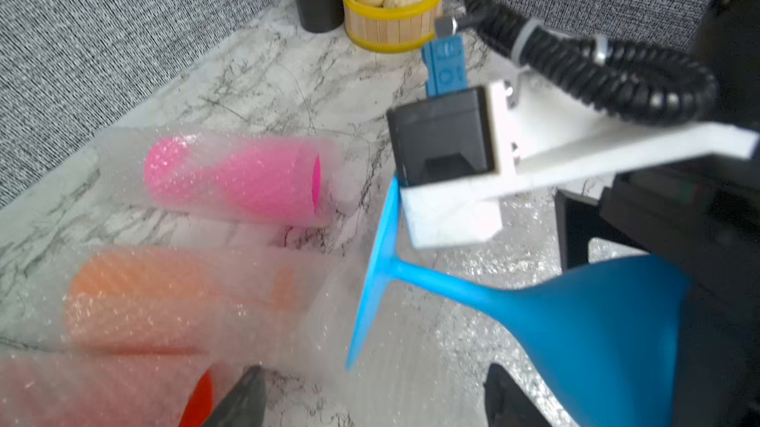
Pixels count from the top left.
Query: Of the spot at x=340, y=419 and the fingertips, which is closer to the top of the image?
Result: The fingertips are closer to the top edge than the spot at x=340, y=419.
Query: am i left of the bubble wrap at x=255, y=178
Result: no
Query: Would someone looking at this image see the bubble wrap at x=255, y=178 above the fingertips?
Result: Yes.
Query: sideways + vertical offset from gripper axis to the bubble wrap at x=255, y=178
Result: You'd move 4.1 inches left and 2.0 inches down.
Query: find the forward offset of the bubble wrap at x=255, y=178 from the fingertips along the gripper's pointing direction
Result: Around 9.1 inches forward.
